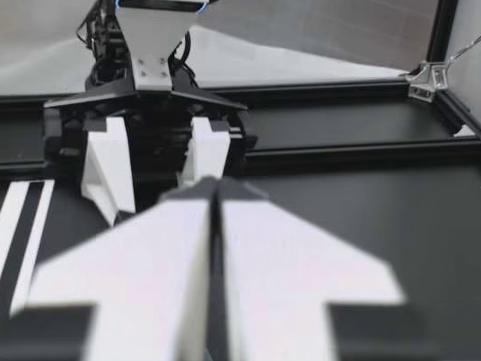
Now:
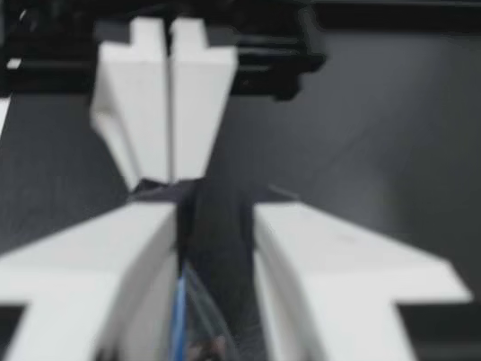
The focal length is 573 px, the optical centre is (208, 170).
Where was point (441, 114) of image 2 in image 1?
[386, 220]
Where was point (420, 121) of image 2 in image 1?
[370, 227]
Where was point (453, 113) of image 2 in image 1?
[396, 219]
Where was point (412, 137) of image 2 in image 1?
[364, 239]
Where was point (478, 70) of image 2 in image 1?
[413, 187]
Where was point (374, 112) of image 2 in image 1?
[333, 223]
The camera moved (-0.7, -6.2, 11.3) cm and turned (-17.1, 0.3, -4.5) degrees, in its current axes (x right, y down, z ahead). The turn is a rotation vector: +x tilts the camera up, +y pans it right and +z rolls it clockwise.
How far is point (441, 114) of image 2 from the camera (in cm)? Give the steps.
In image 1: (386, 220)
Lens distortion: small
With the camera's turn undone = (386, 220) rotated by (17.1, -0.3, 4.5) degrees = (388, 61)
Disparity in x = 388 - 441 = -53 px
Pixels from centre = 388 - 208 = 180 px
Depth = (focal length × move right - pixels from centre × move ahead) / disparity = (573 × (-0.7) - 180 × 11.3) / (-53) = (-401.1 - 2034) / (-53) = -2435.1 / (-53) = 45.9 cm
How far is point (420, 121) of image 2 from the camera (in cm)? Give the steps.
In image 1: (370, 227)
Lens distortion: small
With the camera's turn undone = (370, 227) rotated by (17.1, -0.3, 4.5) degrees = (370, 67)
Disparity in y = 67 - 121 = -54 px
Pixels from centre = 67 - 170 = -103 px
Depth = (focal length × move down - pixels from centre × move ahead) / disparity = (573 × (-6.2) - (-103) × 11.3) / (-54) = (-3552.6 - (-1163.9)) / (-54) = -2388.7 / (-54) = 44.2 cm
